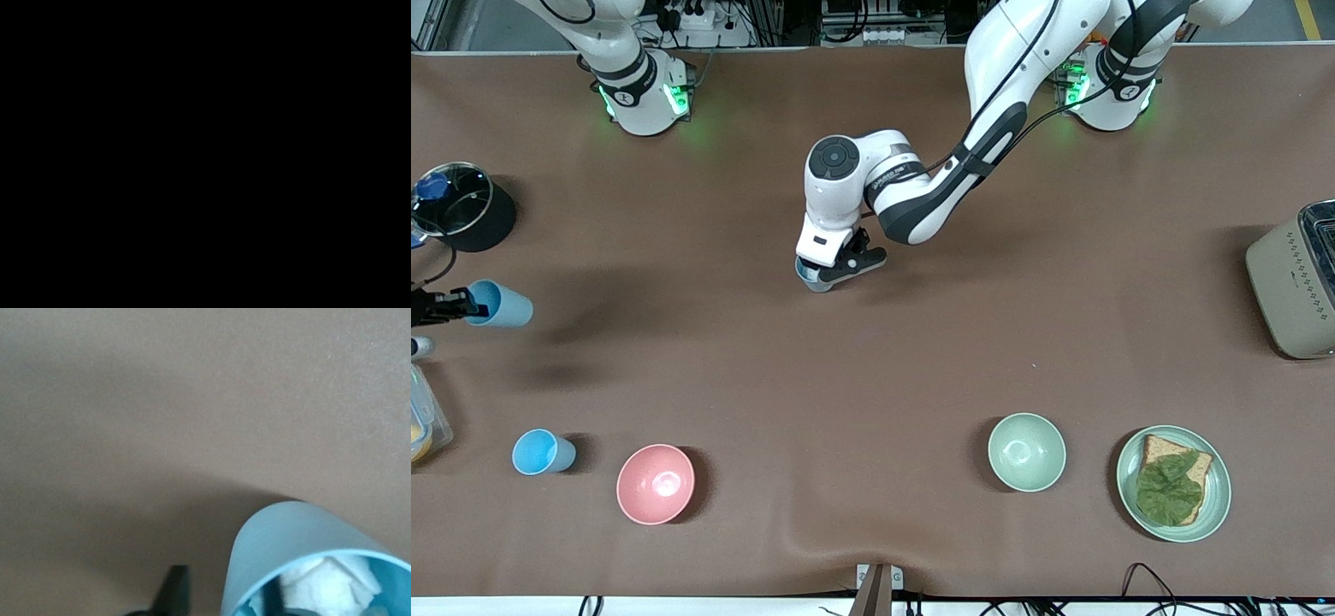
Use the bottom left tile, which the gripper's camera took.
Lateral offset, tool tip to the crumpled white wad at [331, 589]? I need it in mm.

right 43 mm

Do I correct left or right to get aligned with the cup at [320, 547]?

right

